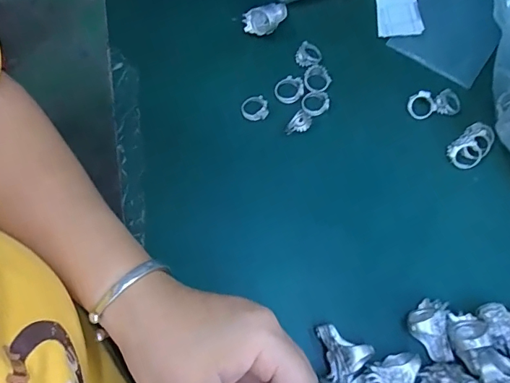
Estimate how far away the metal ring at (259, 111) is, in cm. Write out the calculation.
Opposite edges: (240, 109), (268, 109)
Real size ≈ 2.3 cm
Size in pixels = 268 − 240 = 28 px
Focal length ≈ 430 px
Distance = focal length × real size / size in pixels = 430 × 2.3 / 28 = 35.3 cm
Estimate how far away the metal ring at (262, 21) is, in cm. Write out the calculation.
Opposite edges: (244, 25), (287, 14)
Real size ≈ 3.9 cm
Size in pixels = √((287 − 244)² + (25 − 14)²) = 44 px
Distance = focal length × real size / size in pixels = 430 × 3.9 / 44 = 38.1 cm
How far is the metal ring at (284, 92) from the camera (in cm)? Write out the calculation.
Opposite edges: (273, 90), (304, 90)
Real size ≈ 2.5 cm
Size in pixels = 304 − 273 = 31 px
Distance = focal length × real size / size in pixels = 430 × 2.5 / 31 = 34.7 cm
